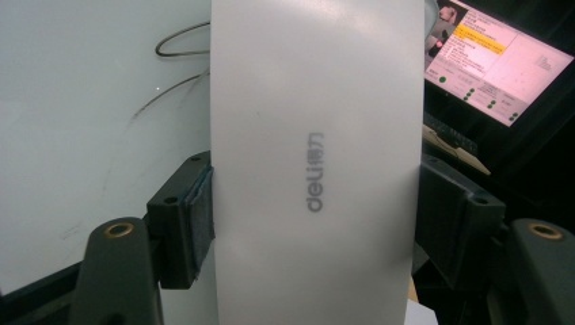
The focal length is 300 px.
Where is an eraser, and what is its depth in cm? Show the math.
Pixel: (315, 102)
Edge pixels: (212, 162), (419, 162)
Size in pixels = 419 − 212 = 207 px
Physical size ≈ 6.2 cm
Distance from the camera = focal length × physical size / size in pixels = 300 × 6.2 / 207 = 9.0 cm
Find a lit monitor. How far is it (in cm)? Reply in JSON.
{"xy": [494, 61], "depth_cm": 139.3}
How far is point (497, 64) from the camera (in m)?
1.391
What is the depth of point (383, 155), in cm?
8.8
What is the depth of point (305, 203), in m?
0.090
